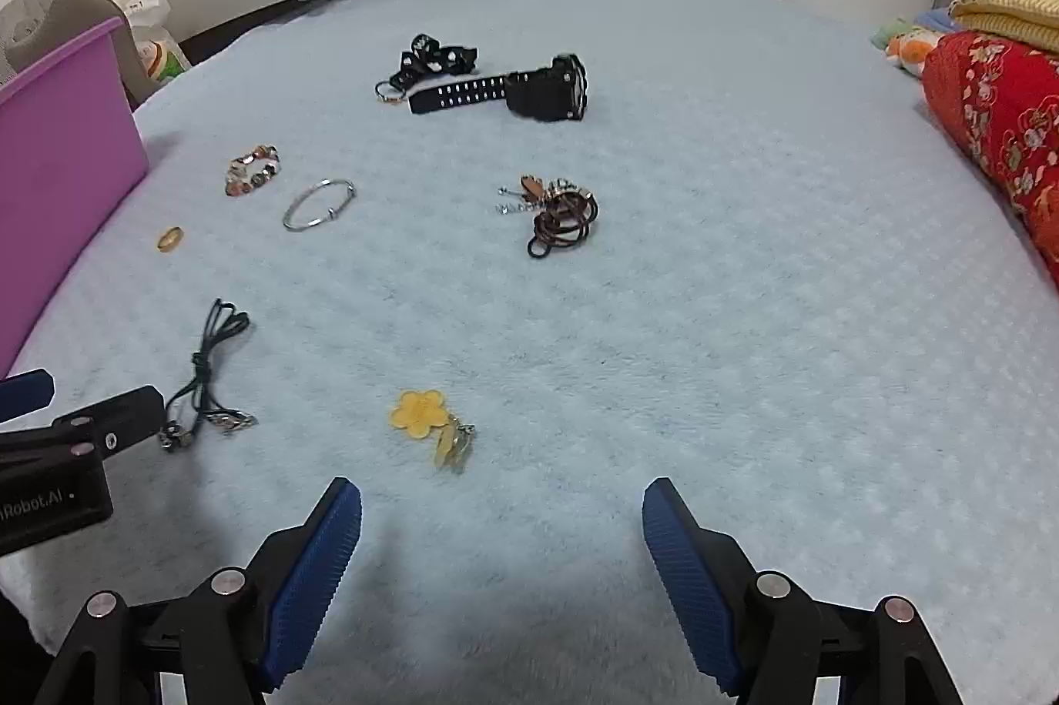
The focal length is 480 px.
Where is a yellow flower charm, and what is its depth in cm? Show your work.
Pixel: (420, 412)
Opposite edges: (389, 416), (447, 414)
Span in pixels = √((447 − 389)² + (416 − 414)²) = 58 px
True span ≈ 2.2 cm
Distance = focal length × true span ÷ span in pixels = 480 × 2.2 ÷ 58 = 18.2 cm
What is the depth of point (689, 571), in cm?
8.3
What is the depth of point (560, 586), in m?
0.131
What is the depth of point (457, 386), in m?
0.177
